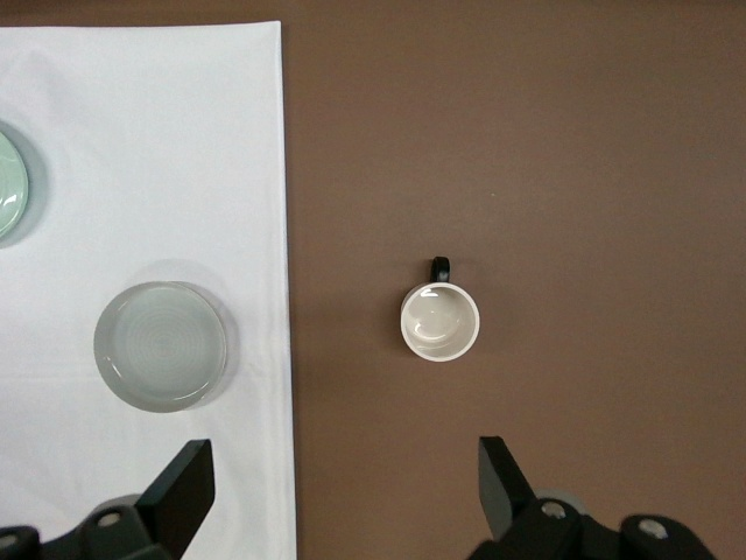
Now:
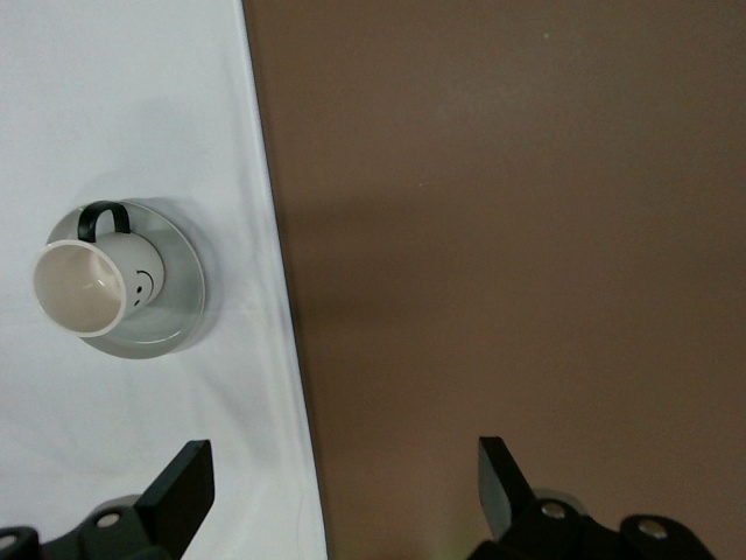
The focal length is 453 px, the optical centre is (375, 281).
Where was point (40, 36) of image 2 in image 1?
[135, 163]
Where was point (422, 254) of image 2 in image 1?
[399, 342]
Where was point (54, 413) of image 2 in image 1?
[68, 460]
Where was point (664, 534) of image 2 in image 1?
on the gripper
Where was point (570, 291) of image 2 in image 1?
[510, 377]
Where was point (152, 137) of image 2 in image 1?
[203, 238]
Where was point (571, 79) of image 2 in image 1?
[509, 226]
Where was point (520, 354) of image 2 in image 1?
[472, 427]
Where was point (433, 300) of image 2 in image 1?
[405, 378]
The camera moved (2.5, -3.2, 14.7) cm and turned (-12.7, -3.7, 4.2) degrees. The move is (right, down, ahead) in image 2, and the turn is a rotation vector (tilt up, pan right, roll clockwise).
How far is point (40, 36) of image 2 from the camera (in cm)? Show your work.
Match in image 1: (135, 163)
Lens distortion: small
Without the rotation = (135, 163) rotated by (12.7, 3.7, -4.2) degrees = (142, 72)
Parallax in x = 142 - 40 = 102 px
Pixels from centre = 142 - 375 = -233 px
Depth = (focal length × move right - pixels from centre × move ahead) / parallax = (453 × 2.5 - (-233) × 14.7) / 102 = (1132.5 - (-3425.1)) / 102 = 4557.6 / 102 = 44.7 cm
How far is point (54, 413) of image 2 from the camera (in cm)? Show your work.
Match in image 1: (68, 460)
Lens distortion: small
Without the rotation = (68, 460) rotated by (12.7, 3.7, -4.2) degrees = (135, 366)
Parallax in x = 135 - 54 = 81 px
Pixels from centre = 135 - 375 = -240 px
Depth = (focal length × move right - pixels from centre × move ahead) / parallax = (453 × 2.5 - (-240) × 14.7) / 81 = (1132.5 - (-3528)) / 81 = 4660.5 / 81 = 57.5 cm
